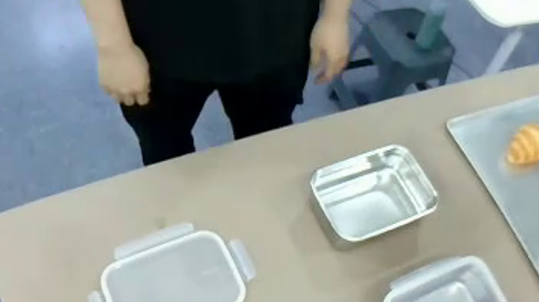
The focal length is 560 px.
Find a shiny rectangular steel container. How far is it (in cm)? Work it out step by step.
Pixel: (372, 193)
Edges: (360, 155), (388, 230)
Size in pixels = √((388 - 360)² + (230 - 155)²) = 80 px
Actual size ≈ 12.6 cm
Distance = focal length × actual size / size in pixels = 560 × 12.6 / 80 = 88.2 cm
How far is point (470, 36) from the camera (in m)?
2.37
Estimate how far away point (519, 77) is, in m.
1.05
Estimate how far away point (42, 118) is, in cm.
197.6
